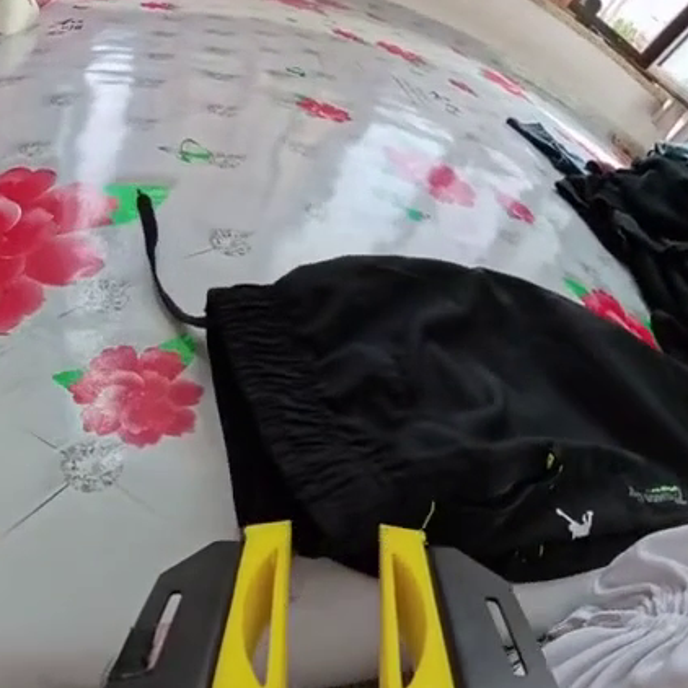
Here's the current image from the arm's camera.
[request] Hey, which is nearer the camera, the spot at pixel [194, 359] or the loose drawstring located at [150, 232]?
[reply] the spot at pixel [194, 359]
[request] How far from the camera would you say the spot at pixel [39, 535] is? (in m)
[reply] 0.240 meters
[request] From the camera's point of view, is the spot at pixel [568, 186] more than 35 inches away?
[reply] yes
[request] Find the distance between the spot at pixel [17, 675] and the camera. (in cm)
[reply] 18.4 centimeters
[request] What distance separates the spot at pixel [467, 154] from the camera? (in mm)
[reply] 1029 millimeters
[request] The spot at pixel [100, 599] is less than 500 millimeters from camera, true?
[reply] yes
